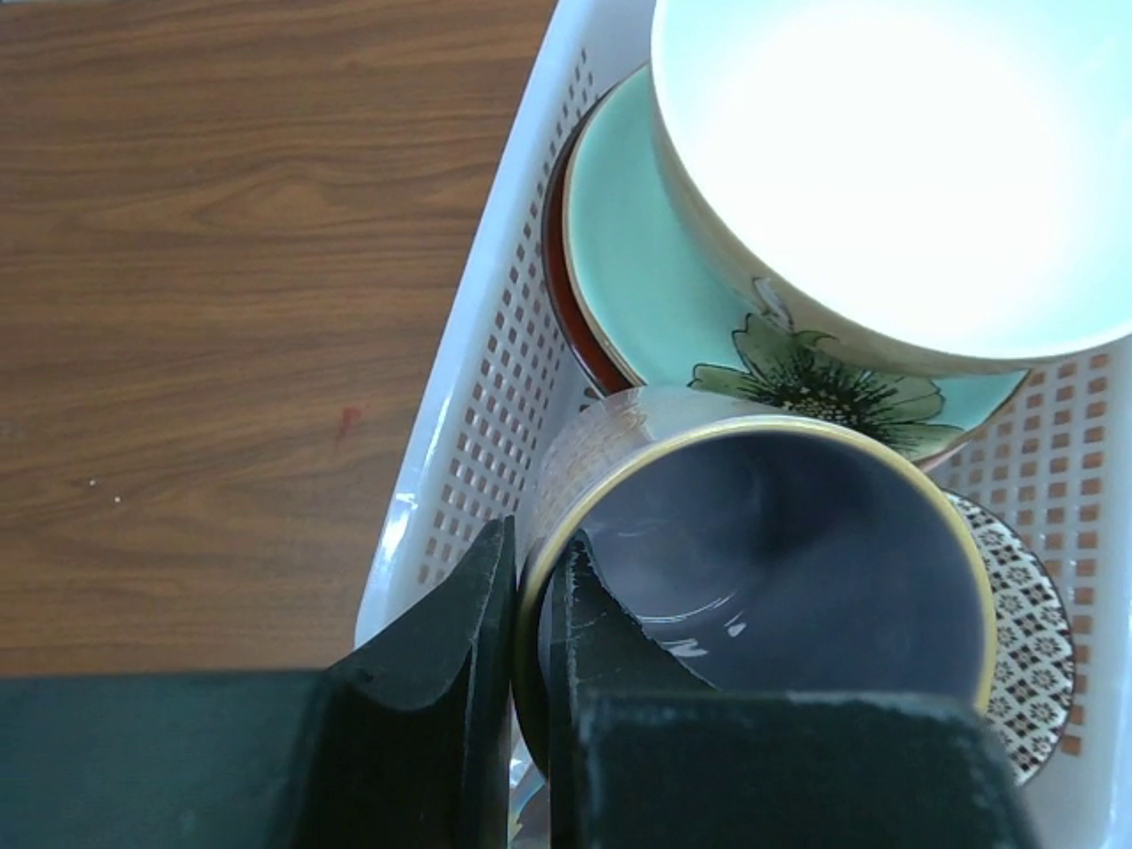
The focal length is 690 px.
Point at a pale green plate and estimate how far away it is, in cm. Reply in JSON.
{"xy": [658, 310], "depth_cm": 26.1}
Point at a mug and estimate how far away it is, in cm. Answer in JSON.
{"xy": [772, 543], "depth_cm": 18.3}
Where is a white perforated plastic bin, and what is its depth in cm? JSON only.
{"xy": [1051, 467], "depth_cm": 27.6}
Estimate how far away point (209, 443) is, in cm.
36.0
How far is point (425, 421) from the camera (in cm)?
25.3
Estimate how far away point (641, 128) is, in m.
0.266
